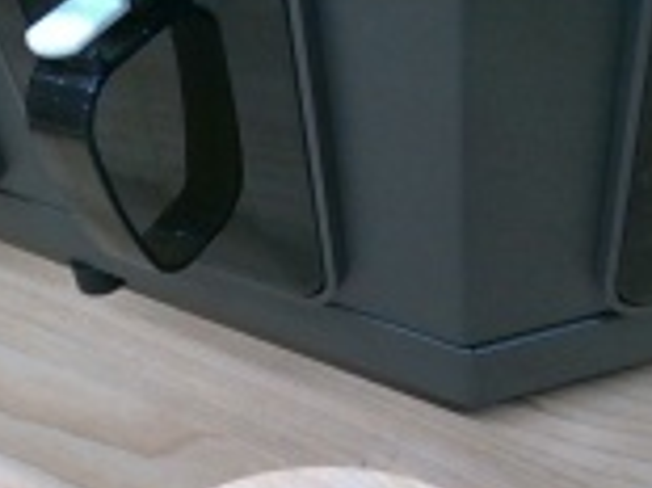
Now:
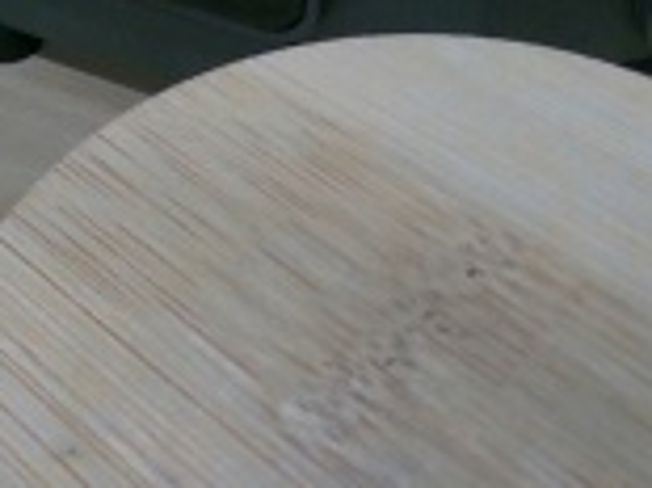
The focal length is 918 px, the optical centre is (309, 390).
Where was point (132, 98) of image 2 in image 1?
[200, 326]
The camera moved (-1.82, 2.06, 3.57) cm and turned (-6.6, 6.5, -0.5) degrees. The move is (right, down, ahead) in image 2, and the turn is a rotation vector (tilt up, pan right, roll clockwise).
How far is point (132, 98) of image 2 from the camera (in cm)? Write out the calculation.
Match in image 1: (200, 326)
Lens distortion: small
With the camera's turn undone = (200, 326) rotated by (6.6, -6.5, 0.5) degrees = (91, 214)
Disparity in y = 214 − 98 = 116 px
Pixels from centre = 214 − 390 = -176 px
Depth = (focal length × move down − pixels from centre × move ahead) ÷ disparity = (918 × 2.06 − (-176) × 3.57) ÷ 116 = (1891.08 − (-628.32)) ÷ 116 = 2519.4 ÷ 116 = 21.7 cm
